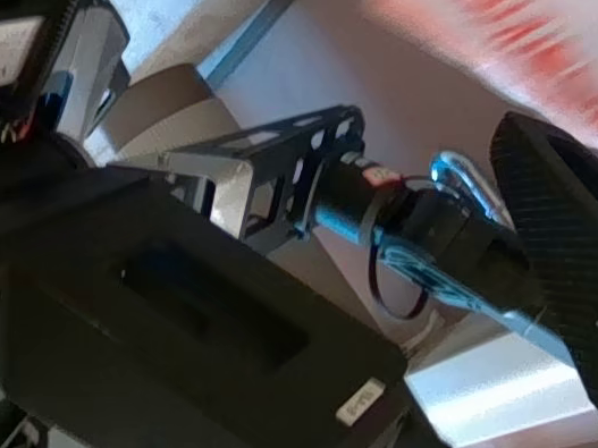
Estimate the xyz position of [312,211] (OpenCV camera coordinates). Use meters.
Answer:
(0.011, -0.014, 0.793)

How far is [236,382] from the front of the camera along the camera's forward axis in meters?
0.44

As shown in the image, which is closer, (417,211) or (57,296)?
(57,296)

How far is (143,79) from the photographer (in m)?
1.51

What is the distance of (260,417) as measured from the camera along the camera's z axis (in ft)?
1.39

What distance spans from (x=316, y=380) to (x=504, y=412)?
0.58 metres

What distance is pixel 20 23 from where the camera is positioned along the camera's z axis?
0.54m

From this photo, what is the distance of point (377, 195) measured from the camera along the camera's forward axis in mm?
754

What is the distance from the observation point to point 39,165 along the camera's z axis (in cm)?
59.5

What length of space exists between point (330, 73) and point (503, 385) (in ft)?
2.60

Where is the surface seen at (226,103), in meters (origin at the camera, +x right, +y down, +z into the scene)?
(-0.170, -0.277, 1.673)

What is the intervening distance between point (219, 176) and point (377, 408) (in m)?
0.26

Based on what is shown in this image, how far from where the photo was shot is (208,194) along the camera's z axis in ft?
2.05

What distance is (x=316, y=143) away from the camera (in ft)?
2.52

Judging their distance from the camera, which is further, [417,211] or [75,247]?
[417,211]

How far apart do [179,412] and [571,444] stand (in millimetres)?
1126

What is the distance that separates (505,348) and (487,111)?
1.786 ft

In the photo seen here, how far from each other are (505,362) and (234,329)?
514 millimetres

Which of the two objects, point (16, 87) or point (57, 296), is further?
point (16, 87)

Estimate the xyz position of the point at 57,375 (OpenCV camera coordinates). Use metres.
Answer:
(-0.162, 0.102, 0.478)

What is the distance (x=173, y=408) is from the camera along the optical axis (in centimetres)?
43.1
